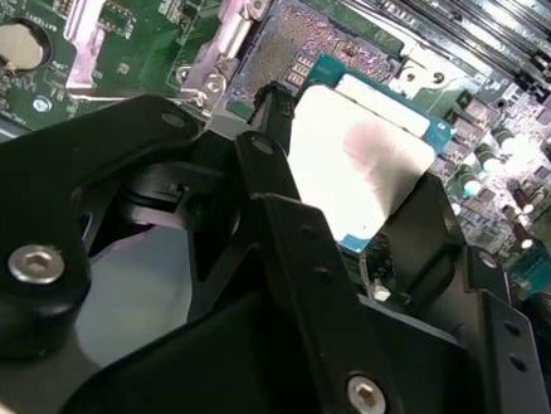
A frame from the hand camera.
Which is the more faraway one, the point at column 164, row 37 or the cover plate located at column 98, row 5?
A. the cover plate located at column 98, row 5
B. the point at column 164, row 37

B.

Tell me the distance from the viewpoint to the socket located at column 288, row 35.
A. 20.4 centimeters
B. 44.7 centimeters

A.

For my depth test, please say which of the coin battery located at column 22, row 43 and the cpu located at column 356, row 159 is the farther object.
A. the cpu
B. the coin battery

B.

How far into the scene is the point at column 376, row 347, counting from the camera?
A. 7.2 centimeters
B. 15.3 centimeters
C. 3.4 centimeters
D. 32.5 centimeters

A.

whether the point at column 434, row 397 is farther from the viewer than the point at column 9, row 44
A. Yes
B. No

B.

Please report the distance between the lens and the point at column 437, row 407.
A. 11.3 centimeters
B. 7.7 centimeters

B.

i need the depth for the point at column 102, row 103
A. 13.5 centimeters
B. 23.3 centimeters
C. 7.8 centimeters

B.

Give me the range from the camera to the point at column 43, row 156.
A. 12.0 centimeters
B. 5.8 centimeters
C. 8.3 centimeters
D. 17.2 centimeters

C.

